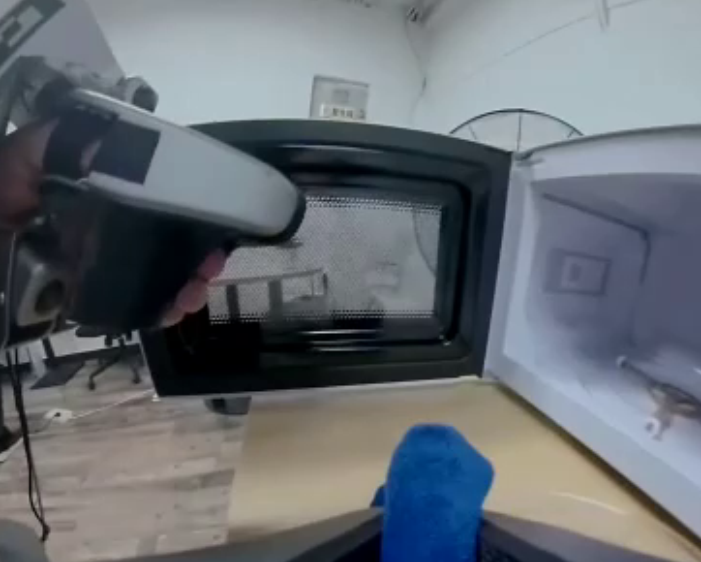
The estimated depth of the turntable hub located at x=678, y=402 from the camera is 14.9 cm.
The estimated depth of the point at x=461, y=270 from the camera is 27.6 cm.
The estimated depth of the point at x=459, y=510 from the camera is 6.4 cm.
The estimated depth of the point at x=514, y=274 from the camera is 26.3 cm.
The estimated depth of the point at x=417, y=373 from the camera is 28.1 cm.
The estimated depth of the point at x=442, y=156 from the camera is 25.3 cm.
